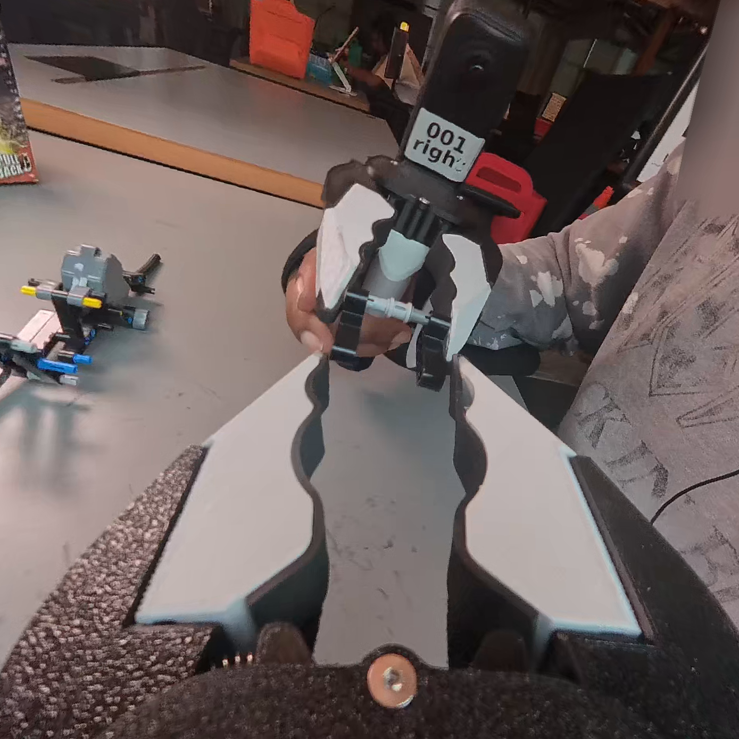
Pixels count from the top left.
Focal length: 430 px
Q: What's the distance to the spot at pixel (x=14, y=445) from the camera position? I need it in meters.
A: 0.223
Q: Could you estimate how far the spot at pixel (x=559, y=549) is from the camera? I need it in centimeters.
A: 6.9
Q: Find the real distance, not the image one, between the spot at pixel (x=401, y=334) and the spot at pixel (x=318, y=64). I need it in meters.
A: 3.029
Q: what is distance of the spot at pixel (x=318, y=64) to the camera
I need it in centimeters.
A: 271.9
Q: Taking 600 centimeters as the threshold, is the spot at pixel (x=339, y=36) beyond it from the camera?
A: no
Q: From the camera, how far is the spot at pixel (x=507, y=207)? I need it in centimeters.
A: 93.9
